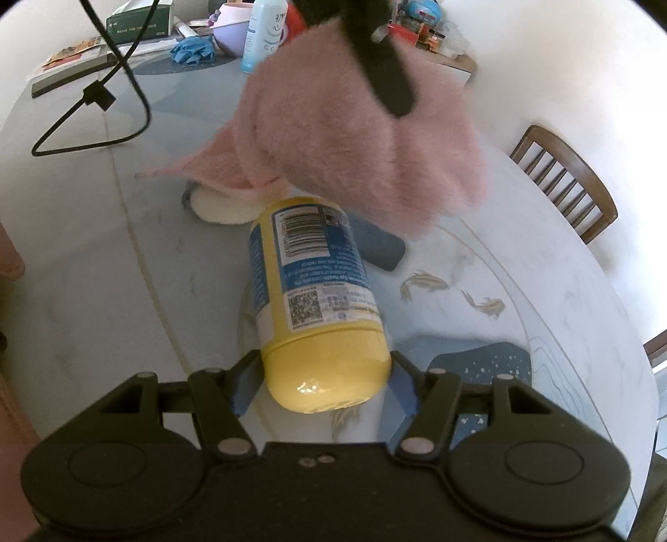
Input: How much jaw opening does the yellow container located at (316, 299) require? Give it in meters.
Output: I'd say 0.052 meters.
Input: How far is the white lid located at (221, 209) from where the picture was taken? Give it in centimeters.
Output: That's 21.0 centimeters.
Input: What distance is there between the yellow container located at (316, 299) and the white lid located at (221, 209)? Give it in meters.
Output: My estimate is 0.128 meters.
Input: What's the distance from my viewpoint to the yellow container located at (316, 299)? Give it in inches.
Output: About 4.9 inches.
